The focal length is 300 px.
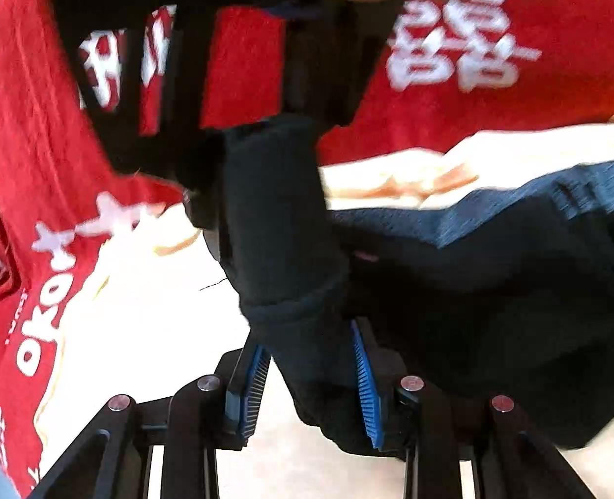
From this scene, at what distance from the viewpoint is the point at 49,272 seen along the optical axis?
0.43m

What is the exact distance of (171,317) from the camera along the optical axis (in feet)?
0.90

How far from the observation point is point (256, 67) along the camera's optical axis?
0.832 feet

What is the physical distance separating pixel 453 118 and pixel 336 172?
0.469 ft

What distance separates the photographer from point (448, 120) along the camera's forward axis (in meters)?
0.28

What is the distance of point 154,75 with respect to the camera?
0.814 feet

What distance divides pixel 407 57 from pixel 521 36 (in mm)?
133

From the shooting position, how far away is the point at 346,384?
0.329 ft

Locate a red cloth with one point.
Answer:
(38, 148)

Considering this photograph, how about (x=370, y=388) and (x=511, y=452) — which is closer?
(x=511, y=452)

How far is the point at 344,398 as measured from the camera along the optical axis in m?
0.10

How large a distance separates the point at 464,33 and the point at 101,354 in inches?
20.15

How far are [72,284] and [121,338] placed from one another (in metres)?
0.22

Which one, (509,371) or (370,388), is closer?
(370,388)

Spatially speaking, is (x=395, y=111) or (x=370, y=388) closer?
(x=370, y=388)

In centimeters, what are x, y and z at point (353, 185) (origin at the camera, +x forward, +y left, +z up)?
(30.1, -4.7, 6.5)

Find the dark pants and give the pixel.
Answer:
(530, 285)

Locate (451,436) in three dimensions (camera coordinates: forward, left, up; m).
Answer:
(0.054, -0.033, -0.043)

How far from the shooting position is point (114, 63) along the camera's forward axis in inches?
9.11
